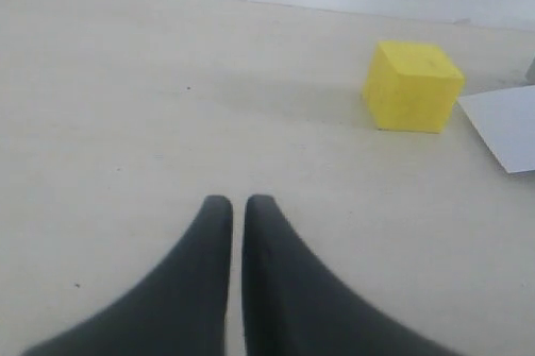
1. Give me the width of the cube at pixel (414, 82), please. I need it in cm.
8.6 centimetres
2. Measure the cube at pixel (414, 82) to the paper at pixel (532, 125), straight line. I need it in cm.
11.9 centimetres
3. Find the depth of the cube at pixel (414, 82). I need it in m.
0.450 metres
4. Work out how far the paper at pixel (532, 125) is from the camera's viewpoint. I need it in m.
0.470 metres
